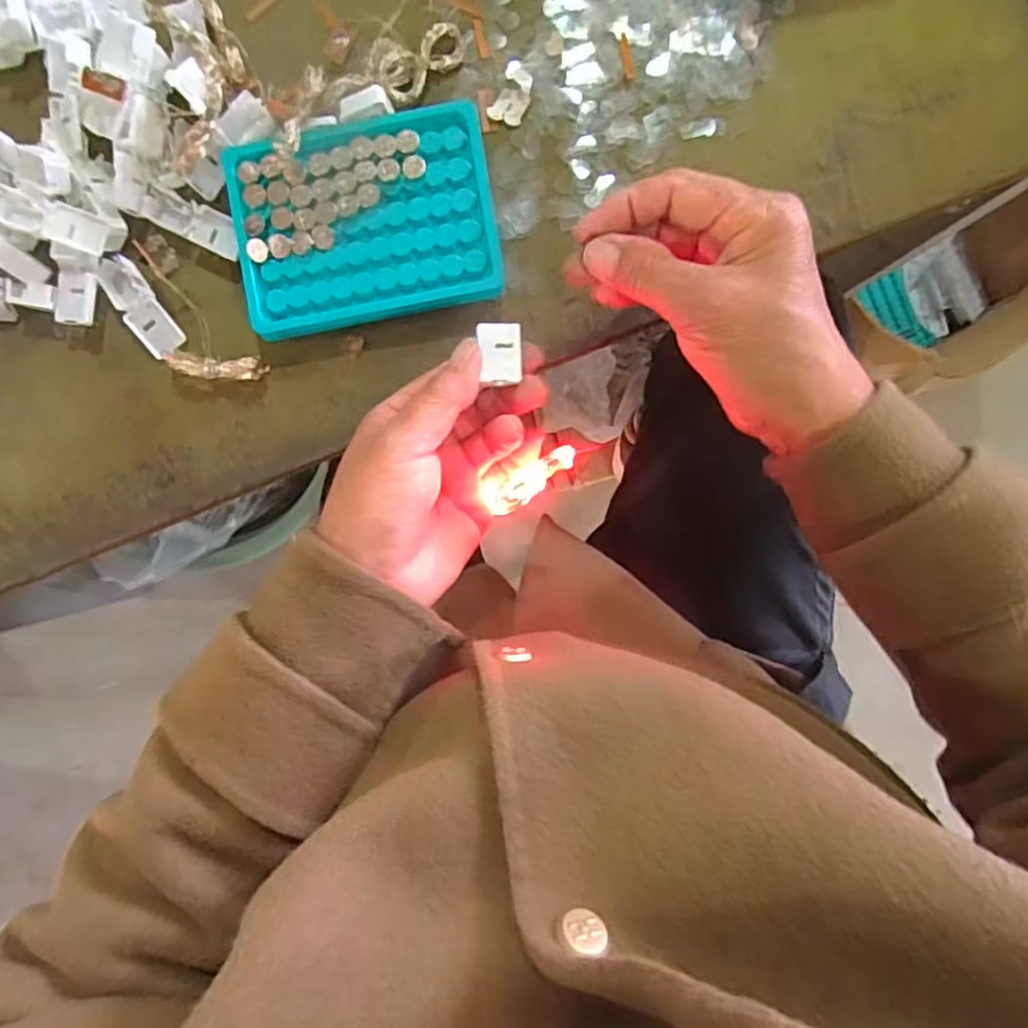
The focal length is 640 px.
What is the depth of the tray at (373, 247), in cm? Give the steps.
Endpoints: (237, 247), (493, 197)
Actual size ≈ 13.2 cm
Size in the image = √((493 - 237)² + (247 - 197)²) = 261 px
Distance = focal length × actual size / size in the image = 640 × 13.2 / 261 = 32.4 cm
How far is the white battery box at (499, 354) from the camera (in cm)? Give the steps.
Endpoints: (499, 323), (499, 387)
Actual size ≈ 2.8 cm
Size in the image = 387 - 323 = 64 px
Distance = focal length × actual size / size in the image = 640 × 2.8 / 64 = 28.0 cm
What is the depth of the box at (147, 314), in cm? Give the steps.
Endpoints: (104, 257), (172, 353)
Actual size ≈ 6.1 cm
Size in the image = √((172 - 104)² + (353 - 257)²) = 118 px
Distance = focal length × actual size / size in the image = 640 × 6.1 / 118 = 33.1 cm
